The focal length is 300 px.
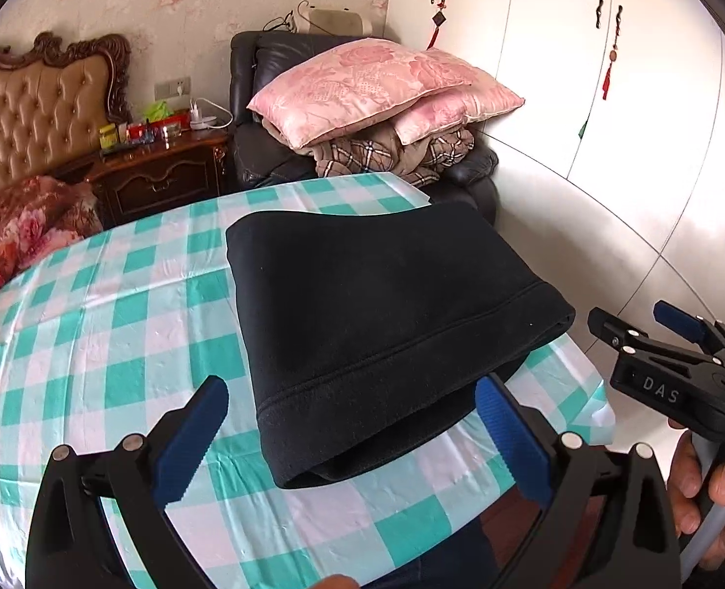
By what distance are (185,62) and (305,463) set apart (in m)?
1.544

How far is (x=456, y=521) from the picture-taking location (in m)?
0.212

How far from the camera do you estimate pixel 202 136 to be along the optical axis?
2.984 ft

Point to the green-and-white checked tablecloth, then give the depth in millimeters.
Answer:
(99, 344), 284 millimeters

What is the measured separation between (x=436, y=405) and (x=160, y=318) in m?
0.346

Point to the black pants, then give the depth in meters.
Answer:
[374,315], 0.281 meters

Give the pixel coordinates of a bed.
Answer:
(21, 217)

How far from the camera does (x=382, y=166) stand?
81.4cm

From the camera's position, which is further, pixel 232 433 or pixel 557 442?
pixel 232 433

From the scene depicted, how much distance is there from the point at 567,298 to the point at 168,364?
1165 millimetres

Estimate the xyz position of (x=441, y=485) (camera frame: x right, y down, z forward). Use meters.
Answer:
(0.075, 0.178, 0.235)

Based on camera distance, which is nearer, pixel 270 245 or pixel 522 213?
pixel 270 245

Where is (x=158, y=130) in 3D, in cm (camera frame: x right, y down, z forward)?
(-79.6, -65.0, 85.6)

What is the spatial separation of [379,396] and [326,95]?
2.432 ft

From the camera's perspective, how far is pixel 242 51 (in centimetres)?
84.6

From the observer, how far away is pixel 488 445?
0.866 ft

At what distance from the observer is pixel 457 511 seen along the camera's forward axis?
0.715 feet

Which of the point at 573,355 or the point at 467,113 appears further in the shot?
the point at 467,113

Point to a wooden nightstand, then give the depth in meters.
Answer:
(163, 172), 0.845 meters

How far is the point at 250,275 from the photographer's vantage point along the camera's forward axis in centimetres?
30.8

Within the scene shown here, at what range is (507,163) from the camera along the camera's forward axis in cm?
97.8
